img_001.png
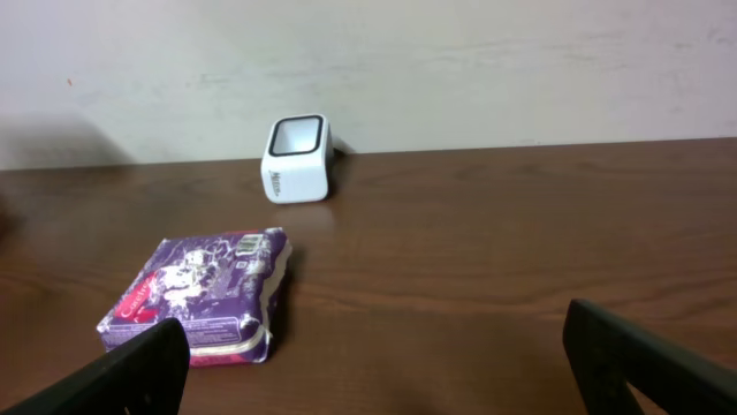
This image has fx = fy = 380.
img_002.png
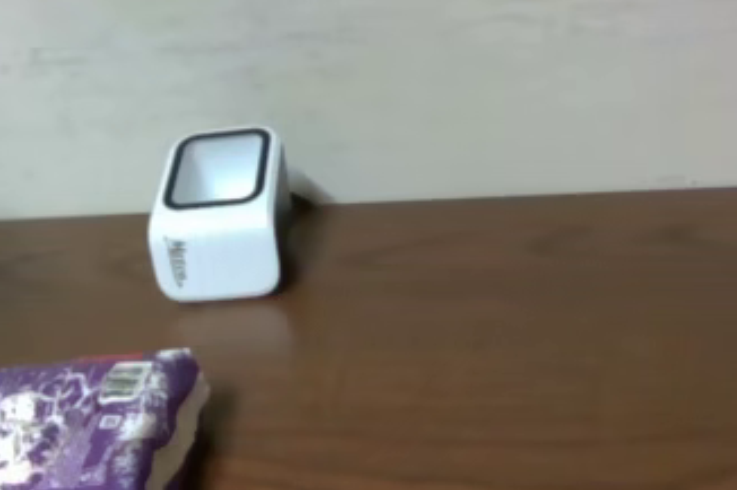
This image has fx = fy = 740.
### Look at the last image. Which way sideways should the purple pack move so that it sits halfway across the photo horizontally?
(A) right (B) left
(A)

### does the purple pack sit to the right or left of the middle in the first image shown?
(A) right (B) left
(B)

